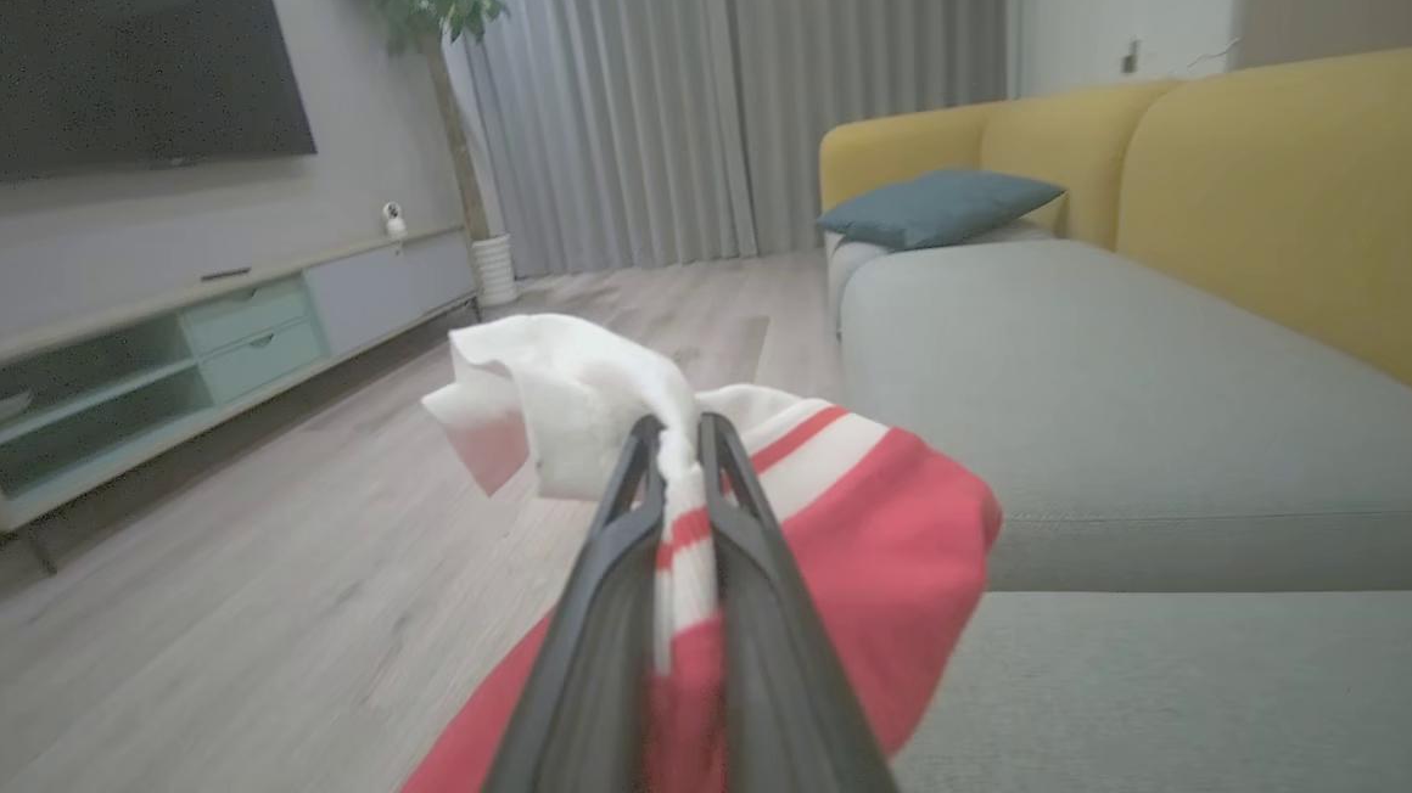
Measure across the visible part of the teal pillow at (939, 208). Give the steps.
Physical size ≈ 51.2 cm
Endpoints: (845, 236), (1037, 180)
Apparent size = √((1037 - 845)² + (236 - 180)²) = 200 px
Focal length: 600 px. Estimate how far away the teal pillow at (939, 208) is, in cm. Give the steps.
Depth = focal length × physical size / apparent size = 600 × 51.2 / 200 = 153.6 cm
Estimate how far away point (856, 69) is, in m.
3.255
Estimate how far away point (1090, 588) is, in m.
0.480
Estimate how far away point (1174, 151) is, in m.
1.098
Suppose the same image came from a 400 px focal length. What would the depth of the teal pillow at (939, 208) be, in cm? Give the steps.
Depth = focal length × physical size / apparent size = 400 × 51.2 / 200 = 102.4 cm
